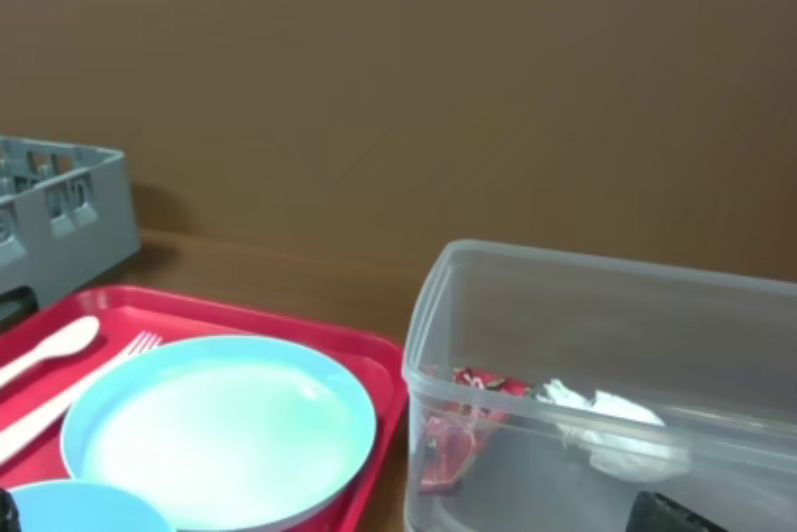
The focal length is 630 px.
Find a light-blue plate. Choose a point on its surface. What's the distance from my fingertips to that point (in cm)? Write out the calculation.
Where the fingertips would meet: at (320, 520), depth ≈ 9.5 cm
Light-blue plate: at (222, 426), depth ≈ 39.6 cm
Ahead = object depth − fingertip depth = 39.6 − 9.5 = 30.1 cm
Right of the fingertips ≈ -6.3 cm
Down from the fingertips ≈ 5.1 cm
Straight-line distance = √(ahead² + right² + down²) = √(30.1² + (-6.3)² + 5.1²) = 31.2 cm
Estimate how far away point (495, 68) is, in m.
0.537
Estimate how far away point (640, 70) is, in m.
0.504
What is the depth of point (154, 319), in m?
0.519
